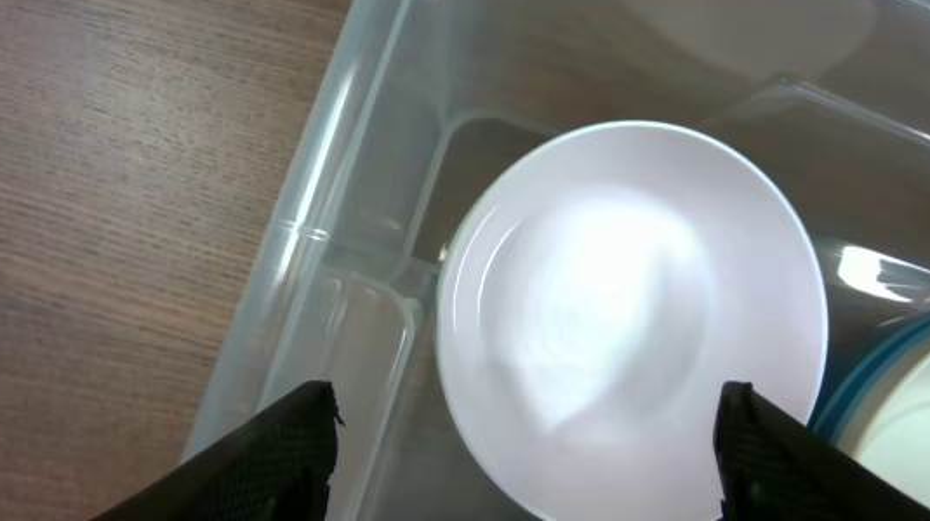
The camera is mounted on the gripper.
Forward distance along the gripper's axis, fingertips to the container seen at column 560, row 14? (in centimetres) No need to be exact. About 19 centimetres
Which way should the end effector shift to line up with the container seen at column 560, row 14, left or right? Right
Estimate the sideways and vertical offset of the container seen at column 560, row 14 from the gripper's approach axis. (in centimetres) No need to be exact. Right 1 centimetre, then up 4 centimetres
